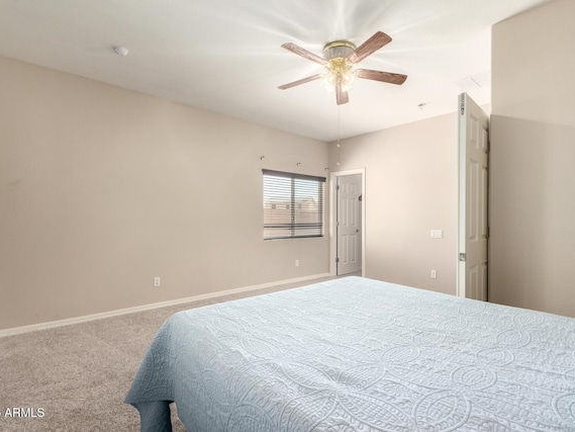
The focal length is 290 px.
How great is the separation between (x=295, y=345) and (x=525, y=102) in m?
2.35

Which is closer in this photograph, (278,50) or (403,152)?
(278,50)

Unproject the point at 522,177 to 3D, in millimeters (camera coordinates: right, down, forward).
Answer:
(1729, -282, 2104)

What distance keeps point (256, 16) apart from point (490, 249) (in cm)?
254

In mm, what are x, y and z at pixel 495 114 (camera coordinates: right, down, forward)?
(1614, -782, 2227)

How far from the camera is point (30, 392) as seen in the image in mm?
2000

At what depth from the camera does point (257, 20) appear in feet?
7.31

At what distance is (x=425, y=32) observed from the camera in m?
2.33

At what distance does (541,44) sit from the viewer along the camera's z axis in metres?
2.00

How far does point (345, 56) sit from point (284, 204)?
301 centimetres

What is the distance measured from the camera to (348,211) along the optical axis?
604 centimetres

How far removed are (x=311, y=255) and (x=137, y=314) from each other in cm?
305

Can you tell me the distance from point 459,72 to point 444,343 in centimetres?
292

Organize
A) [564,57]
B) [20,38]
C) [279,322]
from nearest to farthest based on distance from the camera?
[279,322]
[564,57]
[20,38]

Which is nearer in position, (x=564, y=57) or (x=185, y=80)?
(x=564, y=57)

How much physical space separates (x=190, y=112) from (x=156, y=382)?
3545mm

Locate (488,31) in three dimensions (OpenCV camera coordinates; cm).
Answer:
(160, -147, 229)

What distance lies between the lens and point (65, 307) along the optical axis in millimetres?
3199

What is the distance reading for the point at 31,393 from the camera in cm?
199

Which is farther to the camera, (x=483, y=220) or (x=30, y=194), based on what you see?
(x=30, y=194)

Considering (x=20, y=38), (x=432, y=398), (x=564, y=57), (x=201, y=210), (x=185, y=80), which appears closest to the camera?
(x=432, y=398)

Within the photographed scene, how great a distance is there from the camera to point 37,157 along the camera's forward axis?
10.1ft

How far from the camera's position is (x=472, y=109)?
213 cm
